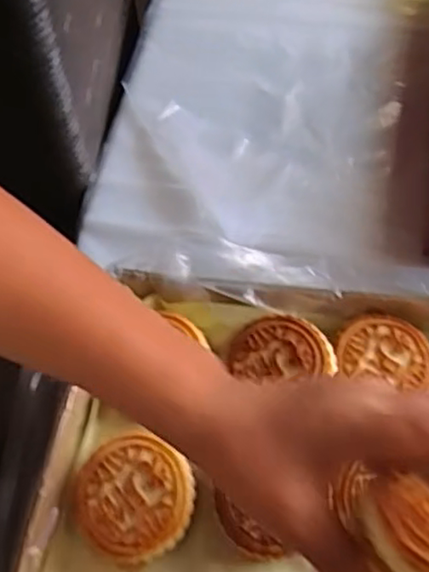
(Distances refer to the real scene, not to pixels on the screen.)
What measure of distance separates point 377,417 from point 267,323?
16.6cm

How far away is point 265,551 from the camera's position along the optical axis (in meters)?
0.42

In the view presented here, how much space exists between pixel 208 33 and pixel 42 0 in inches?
13.59

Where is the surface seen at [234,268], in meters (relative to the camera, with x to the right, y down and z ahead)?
(0.016, -0.015, 0.495)

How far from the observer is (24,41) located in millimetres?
516

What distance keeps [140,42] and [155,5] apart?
0.09 metres

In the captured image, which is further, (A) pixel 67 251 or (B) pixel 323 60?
(B) pixel 323 60

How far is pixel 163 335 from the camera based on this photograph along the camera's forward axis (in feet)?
1.13

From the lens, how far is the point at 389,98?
0.73m

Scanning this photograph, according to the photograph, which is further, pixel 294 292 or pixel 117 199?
pixel 117 199

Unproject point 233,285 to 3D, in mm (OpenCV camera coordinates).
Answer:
(15, -2, 479)

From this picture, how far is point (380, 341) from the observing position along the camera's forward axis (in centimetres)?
47.0

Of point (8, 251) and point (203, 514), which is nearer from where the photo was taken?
point (8, 251)

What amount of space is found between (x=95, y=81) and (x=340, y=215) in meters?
0.31

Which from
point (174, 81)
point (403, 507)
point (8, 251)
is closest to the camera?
point (403, 507)

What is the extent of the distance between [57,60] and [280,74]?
0.30 metres

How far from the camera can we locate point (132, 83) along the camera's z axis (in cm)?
75.2

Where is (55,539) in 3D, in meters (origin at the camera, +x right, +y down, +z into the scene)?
(-0.104, 0.164, 0.441)

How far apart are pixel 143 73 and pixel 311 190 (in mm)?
265

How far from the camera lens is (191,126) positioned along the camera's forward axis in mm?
721

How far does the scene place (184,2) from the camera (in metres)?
0.83

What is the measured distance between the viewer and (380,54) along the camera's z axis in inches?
30.27

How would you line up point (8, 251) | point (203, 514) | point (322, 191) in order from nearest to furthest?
point (8, 251) < point (203, 514) < point (322, 191)
